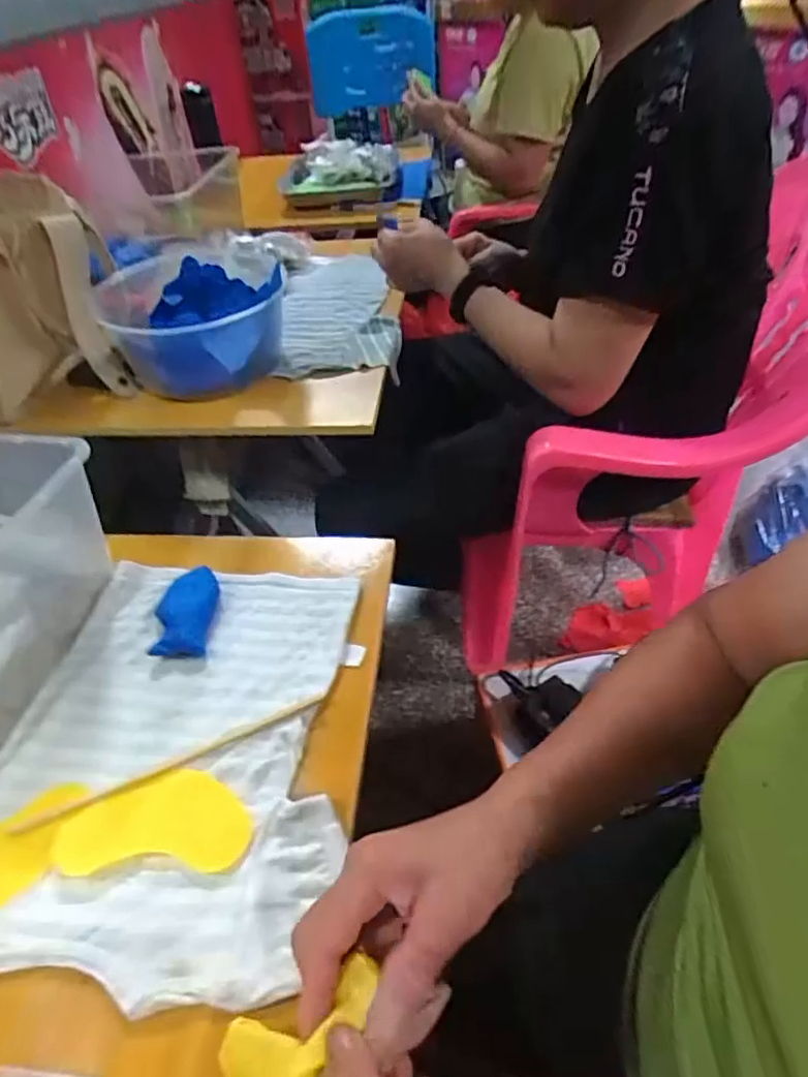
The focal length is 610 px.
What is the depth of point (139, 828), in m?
0.41
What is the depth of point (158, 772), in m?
0.43
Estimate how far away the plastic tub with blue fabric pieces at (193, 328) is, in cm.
76.3
